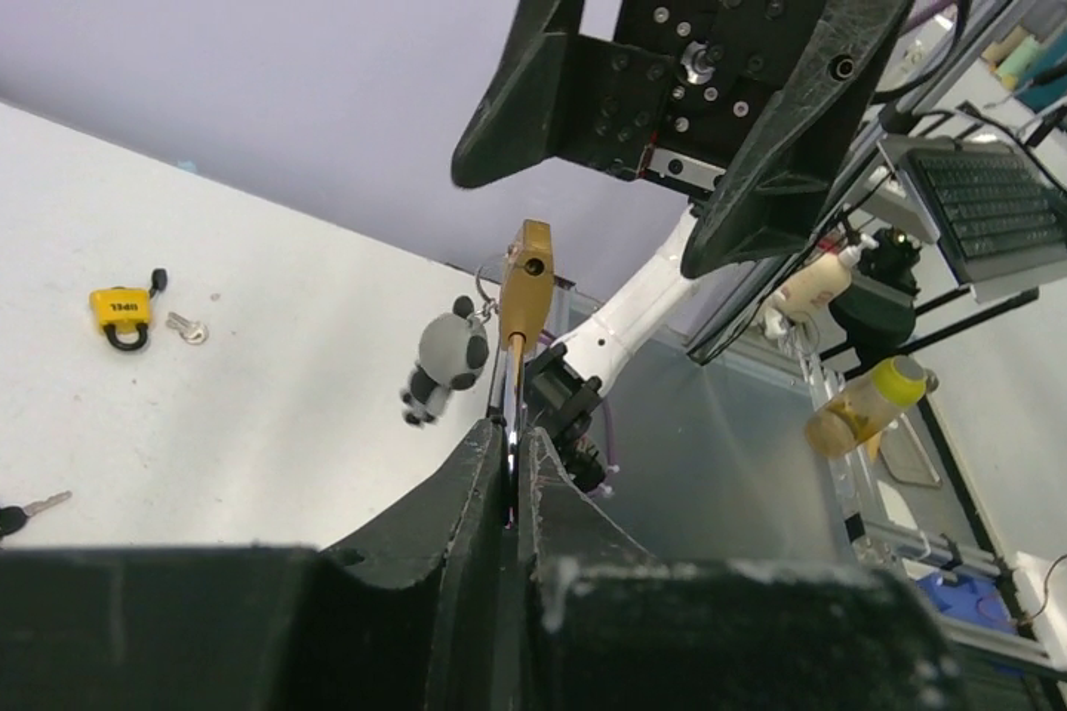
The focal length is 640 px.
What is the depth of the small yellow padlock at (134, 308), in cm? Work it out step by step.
Actual span: about 5.6 cm
Opposite edges: (127, 287), (146, 342)
Apparent span = sqrt((146 - 127)^2 + (342 - 287)^2) = 58 px
Distance = focal length * actual span / apparent span = 640 * 5.6 / 58 = 61.8 cm
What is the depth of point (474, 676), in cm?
9.3
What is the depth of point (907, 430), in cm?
251.3
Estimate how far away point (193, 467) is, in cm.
56.7
